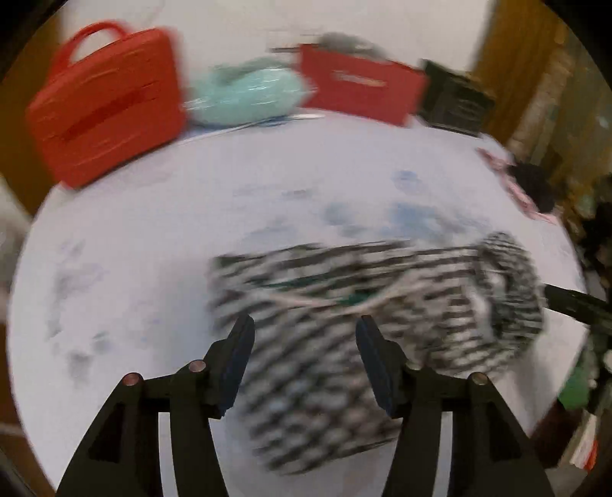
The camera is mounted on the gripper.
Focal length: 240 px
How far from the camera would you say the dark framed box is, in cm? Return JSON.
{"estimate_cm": 43.1}
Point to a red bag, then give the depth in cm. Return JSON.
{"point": [363, 88], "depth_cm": 40.8}
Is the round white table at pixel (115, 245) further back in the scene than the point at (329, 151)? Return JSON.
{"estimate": false}
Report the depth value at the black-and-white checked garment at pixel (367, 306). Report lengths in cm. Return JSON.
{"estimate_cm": 22.3}
